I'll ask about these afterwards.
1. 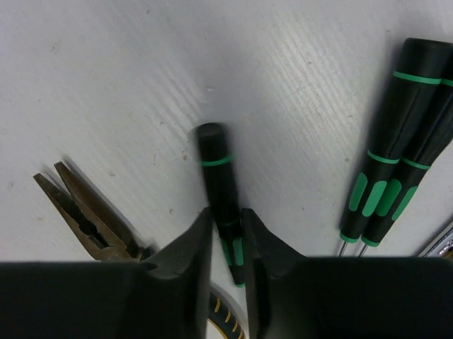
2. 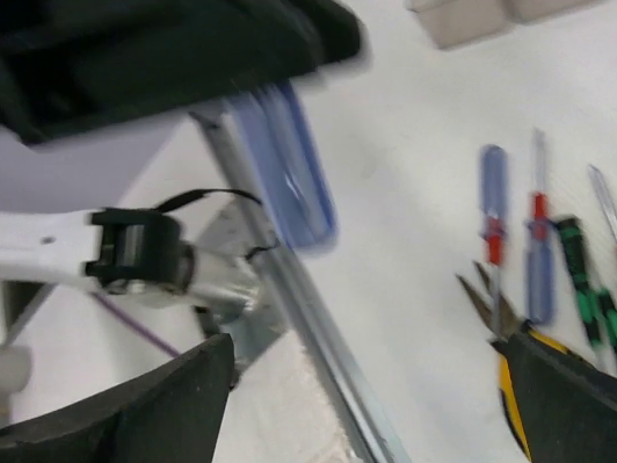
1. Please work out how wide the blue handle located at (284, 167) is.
19 mm
